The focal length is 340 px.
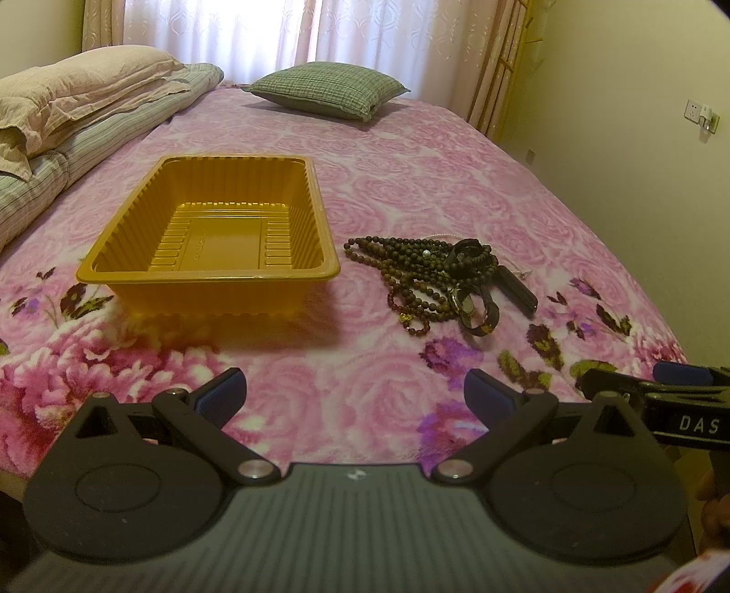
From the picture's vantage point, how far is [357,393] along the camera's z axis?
0.807 ft

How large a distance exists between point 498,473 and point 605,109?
2.00 m

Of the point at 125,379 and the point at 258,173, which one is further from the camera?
the point at 258,173

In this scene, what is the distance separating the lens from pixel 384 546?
0.04 metres

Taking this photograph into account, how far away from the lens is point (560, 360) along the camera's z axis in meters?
0.30

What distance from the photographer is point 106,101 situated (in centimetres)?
49.1

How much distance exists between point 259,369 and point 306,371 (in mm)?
36

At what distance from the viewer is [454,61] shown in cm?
164.0

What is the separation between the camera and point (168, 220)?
37.7cm

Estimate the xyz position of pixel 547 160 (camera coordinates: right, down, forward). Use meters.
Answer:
(1.183, -0.789, 1.755)

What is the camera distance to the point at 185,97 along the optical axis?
0.84 m

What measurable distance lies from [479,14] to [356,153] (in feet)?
5.58

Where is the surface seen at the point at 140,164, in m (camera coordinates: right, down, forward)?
(-0.413, -0.237, 0.526)

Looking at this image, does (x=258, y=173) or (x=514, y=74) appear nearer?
(x=258, y=173)

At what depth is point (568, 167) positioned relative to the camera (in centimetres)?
159.4

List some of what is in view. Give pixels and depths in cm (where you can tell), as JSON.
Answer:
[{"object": "empty yellow ribbed plastic tray", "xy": [136, 269]}, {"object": "watch", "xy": [477, 308]}, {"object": "green checked pillow", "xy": [329, 89], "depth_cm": 85.9}]

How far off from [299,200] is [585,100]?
1.92 meters

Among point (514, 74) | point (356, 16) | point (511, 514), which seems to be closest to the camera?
point (511, 514)
